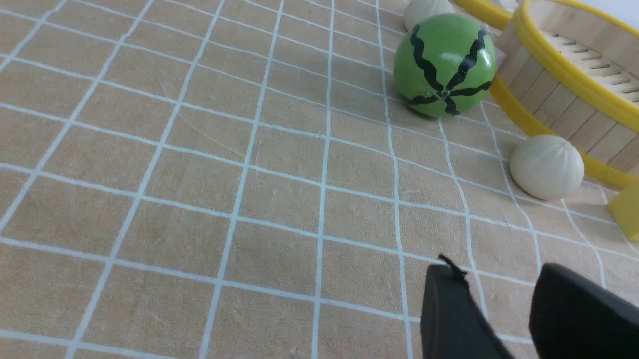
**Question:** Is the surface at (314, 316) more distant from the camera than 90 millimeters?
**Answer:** yes

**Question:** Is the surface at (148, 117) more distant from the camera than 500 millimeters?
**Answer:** no

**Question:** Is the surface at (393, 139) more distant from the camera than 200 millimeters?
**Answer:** yes

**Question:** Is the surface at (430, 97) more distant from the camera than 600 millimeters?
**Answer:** no

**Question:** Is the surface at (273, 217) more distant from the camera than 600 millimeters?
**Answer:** no

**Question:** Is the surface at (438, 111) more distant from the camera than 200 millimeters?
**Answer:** yes

